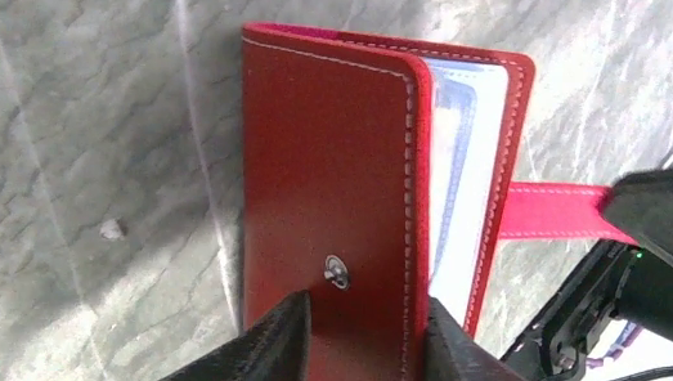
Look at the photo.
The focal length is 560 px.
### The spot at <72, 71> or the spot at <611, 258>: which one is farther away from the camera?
The spot at <611, 258> is further away.

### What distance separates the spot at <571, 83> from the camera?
About 27.6 cm from the camera.

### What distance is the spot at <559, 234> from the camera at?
It's about 18.7 cm away.

